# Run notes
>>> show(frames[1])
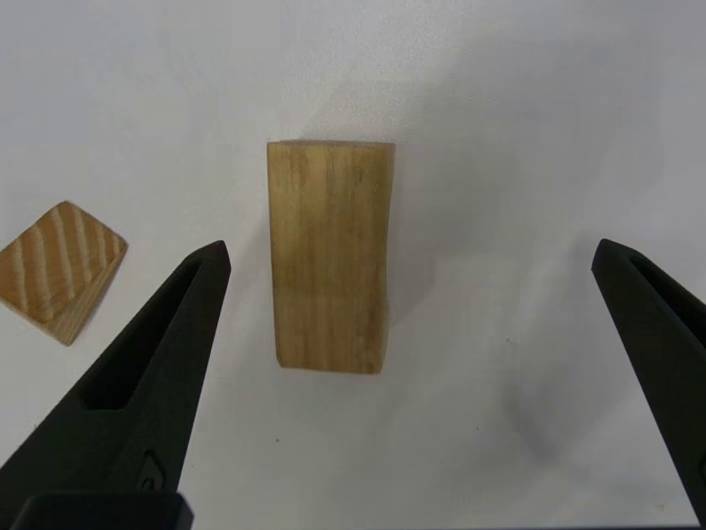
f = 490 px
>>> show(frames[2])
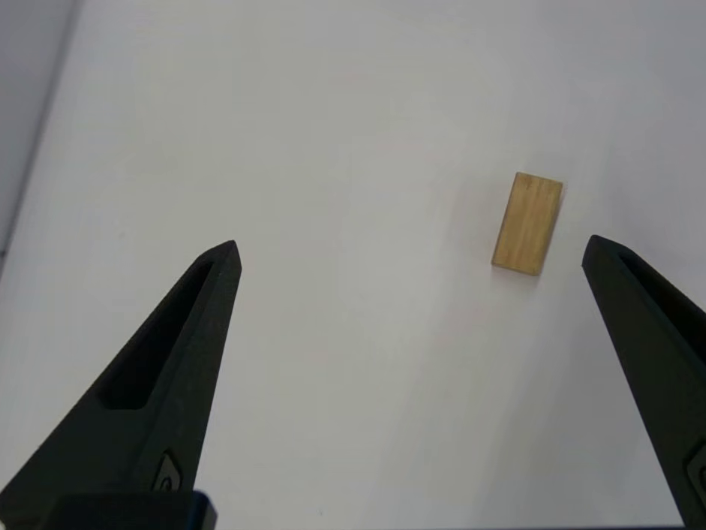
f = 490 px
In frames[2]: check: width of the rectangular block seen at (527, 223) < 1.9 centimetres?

no

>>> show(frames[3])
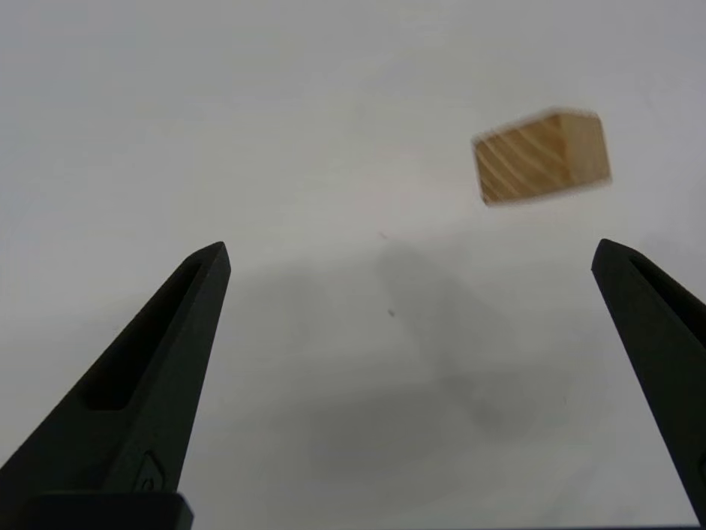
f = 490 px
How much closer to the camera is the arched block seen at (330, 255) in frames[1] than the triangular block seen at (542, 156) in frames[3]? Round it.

4 centimetres

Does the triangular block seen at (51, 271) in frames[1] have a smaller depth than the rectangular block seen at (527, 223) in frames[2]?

yes

